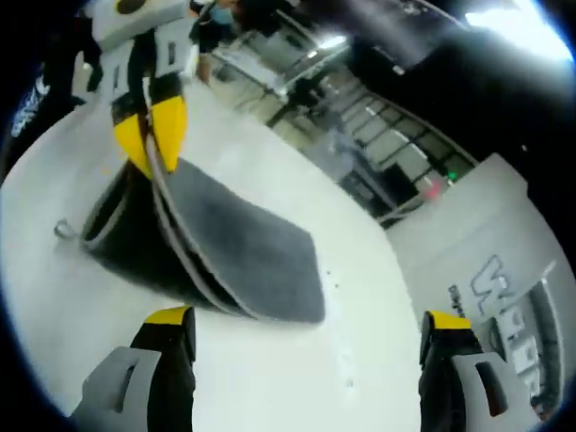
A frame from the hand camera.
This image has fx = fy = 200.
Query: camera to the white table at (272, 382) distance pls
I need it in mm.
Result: 175 mm
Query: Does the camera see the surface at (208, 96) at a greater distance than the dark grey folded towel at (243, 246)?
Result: yep
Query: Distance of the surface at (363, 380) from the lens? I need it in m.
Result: 0.259 m
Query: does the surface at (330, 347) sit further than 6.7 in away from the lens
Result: yep
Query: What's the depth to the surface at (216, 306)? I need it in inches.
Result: 7.8 in
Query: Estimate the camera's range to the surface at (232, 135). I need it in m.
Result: 0.449 m
